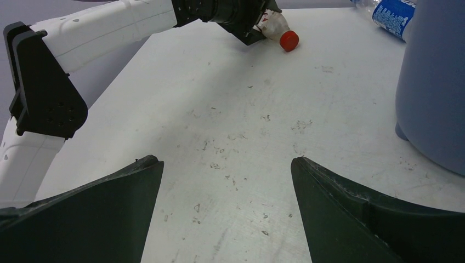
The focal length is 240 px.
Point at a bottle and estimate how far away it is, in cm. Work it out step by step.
Position in the image: (273, 27)
Edges: (262, 17), (298, 42)
Span in the image = √((298 - 262)² + (42 - 17)²) = 44 px
Physical span ≈ 9.9 cm
Distance from the camera = focal length × physical span / span in the image = 240 × 9.9 / 44 = 54.0 cm
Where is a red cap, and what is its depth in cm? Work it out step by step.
Position in the image: (289, 38)
Edges: (283, 34), (295, 46)
Span in the image = √((295 - 283)² + (46 - 34)²) = 17 px
Physical span ≈ 3.9 cm
Distance from the camera = focal length × physical span / span in the image = 240 × 3.9 / 17 = 55.1 cm
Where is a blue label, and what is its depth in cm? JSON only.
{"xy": [392, 13], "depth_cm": 43.0}
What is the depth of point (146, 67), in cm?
70.0
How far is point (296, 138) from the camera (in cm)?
41.3
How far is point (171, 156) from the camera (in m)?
0.48
